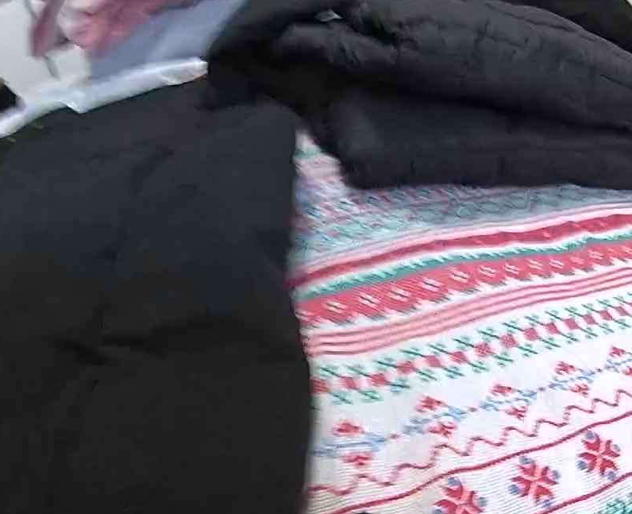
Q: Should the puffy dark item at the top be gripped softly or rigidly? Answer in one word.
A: Softly
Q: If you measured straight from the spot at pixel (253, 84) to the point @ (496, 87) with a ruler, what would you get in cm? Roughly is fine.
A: 25
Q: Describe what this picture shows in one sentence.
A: Black fabric items, one of them puffy, lie on a white cloth with red, green and blue woven patterns, with some pink and bluish fabric in the background.
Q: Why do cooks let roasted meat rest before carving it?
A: So it keeps its juices
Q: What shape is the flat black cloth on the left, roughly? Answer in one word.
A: Rectangular
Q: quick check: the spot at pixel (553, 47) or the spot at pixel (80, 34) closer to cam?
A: spot at pixel (553, 47)
